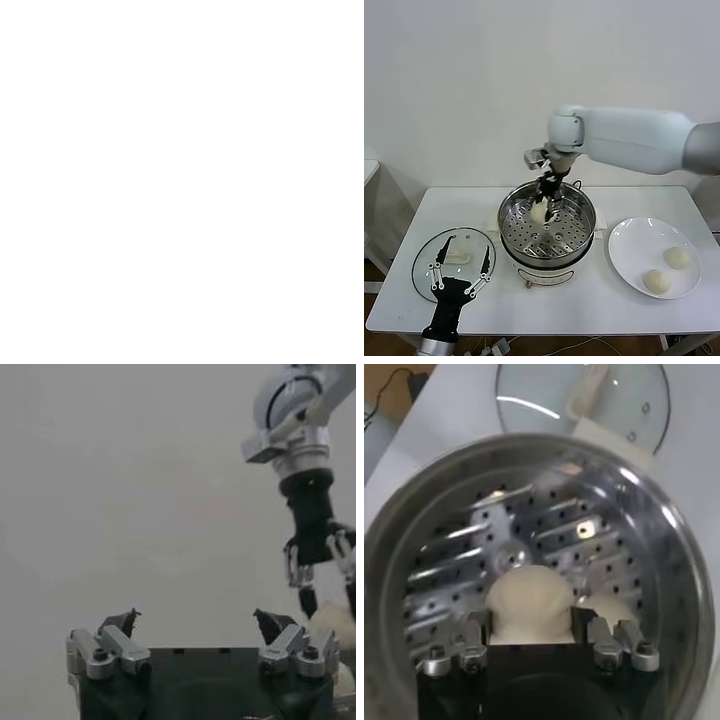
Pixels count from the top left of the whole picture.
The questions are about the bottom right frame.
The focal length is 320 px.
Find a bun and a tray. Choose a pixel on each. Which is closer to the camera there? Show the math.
Bun: pixel (527, 599), depth ≈ 22.1 cm
Tray: pixel (458, 558), depth ≈ 32.5 cm
Depths: 22.1 < 32.5
Closer to the camera: bun
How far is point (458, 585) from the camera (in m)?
0.322
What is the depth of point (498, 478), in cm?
32.5
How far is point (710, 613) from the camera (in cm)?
27.4
